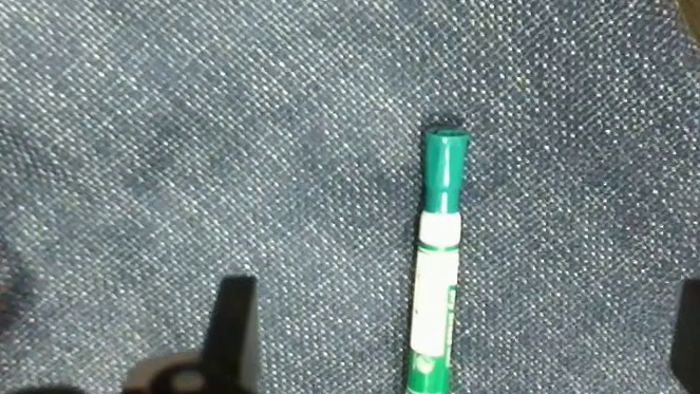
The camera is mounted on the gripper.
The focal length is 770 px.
which one closer to camera, the spot at (329, 77) or the spot at (697, 315)?
The spot at (697, 315)
Tell me how far into the scene the spot at (98, 147) sits, measured from the camera. Answer in cm.
Approx. 30.5 centimeters
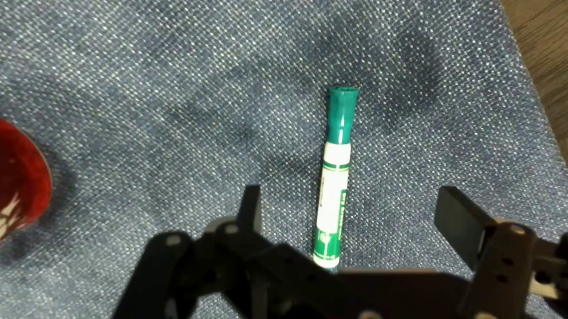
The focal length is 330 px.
which one closer to camera, the spot at (448, 281) or the spot at (212, 155)?
The spot at (448, 281)
Tell me how far into the scene the spot at (526, 131) sits, measured from the camera. Answer in cm.
Approx. 21.8 centimeters
